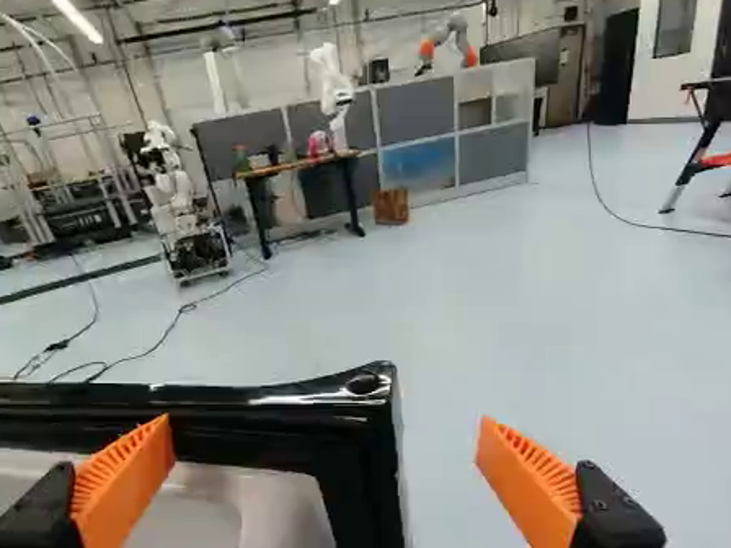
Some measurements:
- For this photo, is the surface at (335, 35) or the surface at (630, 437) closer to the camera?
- The surface at (630, 437)
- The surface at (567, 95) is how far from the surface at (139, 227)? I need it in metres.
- 8.47 m
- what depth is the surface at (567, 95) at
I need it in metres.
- 8.77 m
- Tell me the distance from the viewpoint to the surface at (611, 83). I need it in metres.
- 8.72 m
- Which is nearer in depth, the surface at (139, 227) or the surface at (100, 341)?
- The surface at (100, 341)
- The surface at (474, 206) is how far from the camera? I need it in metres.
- 4.26 m
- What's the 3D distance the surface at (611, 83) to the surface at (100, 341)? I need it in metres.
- 10.00 m
